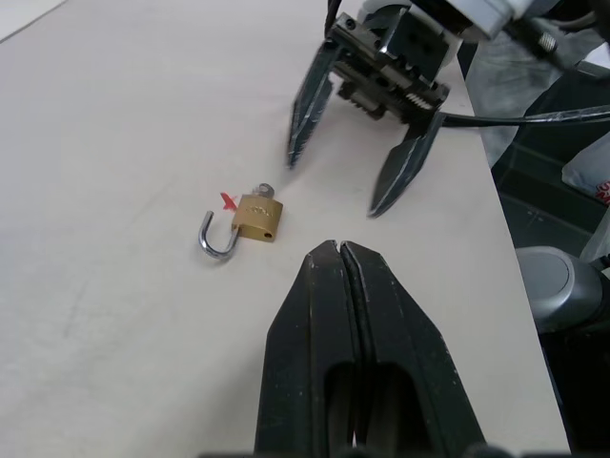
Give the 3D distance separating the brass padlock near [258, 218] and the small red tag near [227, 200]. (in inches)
Looks like 1.1 inches.
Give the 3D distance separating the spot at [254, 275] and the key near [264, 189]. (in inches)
Looks like 2.2 inches.
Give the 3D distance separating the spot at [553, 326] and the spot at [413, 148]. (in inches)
Looks like 11.1 inches.
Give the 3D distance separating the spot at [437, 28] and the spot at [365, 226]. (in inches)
Looks like 4.4 inches.
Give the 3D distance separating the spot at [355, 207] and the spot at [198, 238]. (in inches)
Looks like 3.5 inches.
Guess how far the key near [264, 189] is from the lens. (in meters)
I'd estimate 0.218 meters.
